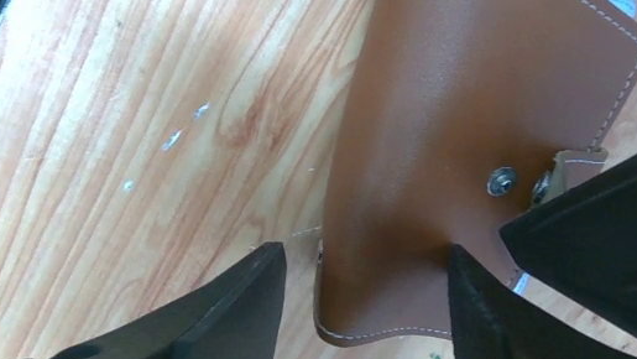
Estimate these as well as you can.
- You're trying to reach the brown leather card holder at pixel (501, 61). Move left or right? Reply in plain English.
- Right, judging by the image.
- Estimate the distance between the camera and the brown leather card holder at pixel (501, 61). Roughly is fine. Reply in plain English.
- The depth is 135 mm.
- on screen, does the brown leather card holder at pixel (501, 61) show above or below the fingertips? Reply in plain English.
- In the image, the brown leather card holder at pixel (501, 61) is above the fingertips.
